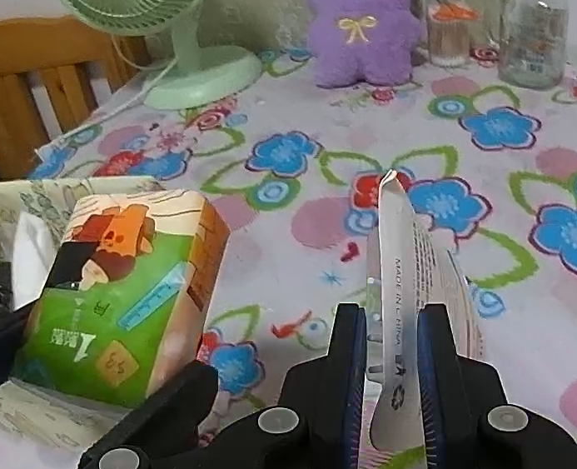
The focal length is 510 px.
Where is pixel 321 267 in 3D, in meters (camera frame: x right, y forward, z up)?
(0.024, 0.374, -0.024)

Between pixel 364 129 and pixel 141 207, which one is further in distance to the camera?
pixel 364 129

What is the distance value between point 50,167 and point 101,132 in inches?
3.32

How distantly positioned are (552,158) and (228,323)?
1.051ft

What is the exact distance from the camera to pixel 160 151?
553 millimetres

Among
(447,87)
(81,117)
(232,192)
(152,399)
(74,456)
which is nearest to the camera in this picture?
(152,399)

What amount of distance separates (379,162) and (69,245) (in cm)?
34.9

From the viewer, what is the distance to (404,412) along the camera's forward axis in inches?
5.05

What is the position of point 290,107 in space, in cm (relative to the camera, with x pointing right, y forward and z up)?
(0.0, 58.2, 14.6)

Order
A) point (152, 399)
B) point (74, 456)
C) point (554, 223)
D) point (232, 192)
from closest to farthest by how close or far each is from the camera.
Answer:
point (152, 399) < point (74, 456) < point (554, 223) < point (232, 192)

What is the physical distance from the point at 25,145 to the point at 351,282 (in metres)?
0.893

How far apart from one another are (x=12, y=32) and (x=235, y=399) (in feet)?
2.723

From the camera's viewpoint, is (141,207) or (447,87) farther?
(447,87)

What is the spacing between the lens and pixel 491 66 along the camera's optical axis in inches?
23.40

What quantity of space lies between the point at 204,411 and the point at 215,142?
439 mm

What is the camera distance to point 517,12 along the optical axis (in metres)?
0.488

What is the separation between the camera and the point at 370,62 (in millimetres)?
571

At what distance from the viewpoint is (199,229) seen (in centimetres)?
15.4

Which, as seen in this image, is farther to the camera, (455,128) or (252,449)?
(455,128)

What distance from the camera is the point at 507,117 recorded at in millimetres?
490

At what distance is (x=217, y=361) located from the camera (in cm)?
32.6

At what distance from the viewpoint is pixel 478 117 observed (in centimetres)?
50.0

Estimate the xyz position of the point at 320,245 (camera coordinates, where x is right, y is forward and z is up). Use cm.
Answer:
(2.5, 39.4, -0.8)
